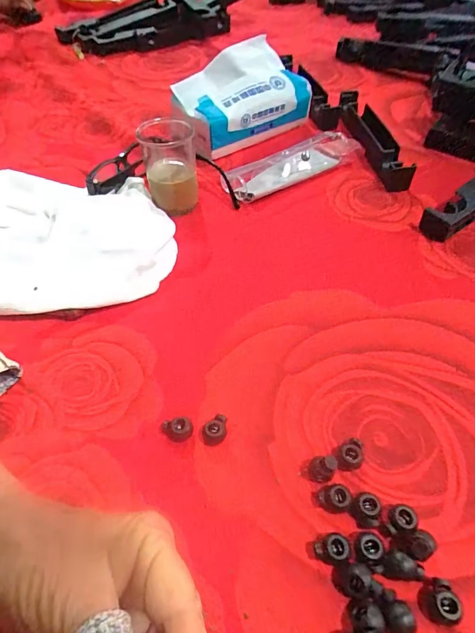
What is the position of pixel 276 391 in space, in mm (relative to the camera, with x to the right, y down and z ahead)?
(28, 54, 279)

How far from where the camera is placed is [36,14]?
743mm

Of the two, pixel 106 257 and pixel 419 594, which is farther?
pixel 106 257

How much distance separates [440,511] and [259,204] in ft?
1.024

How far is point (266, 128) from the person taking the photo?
476 mm

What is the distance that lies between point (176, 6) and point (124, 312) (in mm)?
662

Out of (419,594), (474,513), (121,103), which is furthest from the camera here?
(121,103)

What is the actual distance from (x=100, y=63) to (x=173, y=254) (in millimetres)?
518

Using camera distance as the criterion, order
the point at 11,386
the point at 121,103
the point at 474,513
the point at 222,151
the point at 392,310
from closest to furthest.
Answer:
1. the point at 474,513
2. the point at 11,386
3. the point at 392,310
4. the point at 222,151
5. the point at 121,103

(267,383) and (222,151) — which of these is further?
(222,151)

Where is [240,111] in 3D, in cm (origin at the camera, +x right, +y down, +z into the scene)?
(0.3, -23.1, 44.0)

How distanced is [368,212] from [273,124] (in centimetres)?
17.9

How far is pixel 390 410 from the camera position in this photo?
0.265 meters

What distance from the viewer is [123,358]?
0.301m

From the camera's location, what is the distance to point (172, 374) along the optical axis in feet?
0.963

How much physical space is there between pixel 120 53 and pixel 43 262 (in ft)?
1.843

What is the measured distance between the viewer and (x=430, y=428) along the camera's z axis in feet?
0.842

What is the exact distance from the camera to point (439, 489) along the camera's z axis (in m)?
0.235

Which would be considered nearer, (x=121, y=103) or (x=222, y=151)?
(x=222, y=151)

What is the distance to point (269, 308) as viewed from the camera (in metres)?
0.327

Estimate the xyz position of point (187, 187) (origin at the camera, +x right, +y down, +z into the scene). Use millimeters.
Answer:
(-50, -128, 386)

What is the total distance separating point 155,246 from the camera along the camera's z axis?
1.128ft

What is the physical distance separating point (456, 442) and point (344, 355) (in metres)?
0.090
